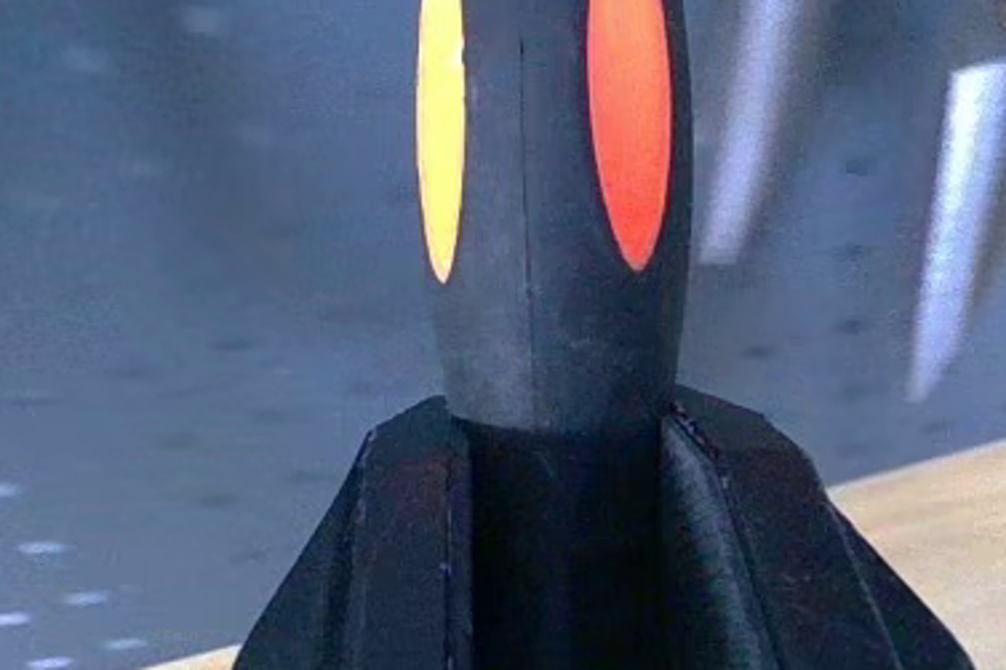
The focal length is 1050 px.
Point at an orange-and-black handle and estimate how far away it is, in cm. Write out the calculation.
Pixel: (553, 142)
Edge pixels: (433, 274), (684, 274)
Apparent size = 684 − 433 = 251 px
Real size ≈ 2.1 cm
Depth = focal length × real size ÷ apparent size = 1050 × 2.1 ÷ 251 = 8.8 cm
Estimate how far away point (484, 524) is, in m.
0.086
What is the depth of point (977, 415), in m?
0.318
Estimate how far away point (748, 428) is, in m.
0.084
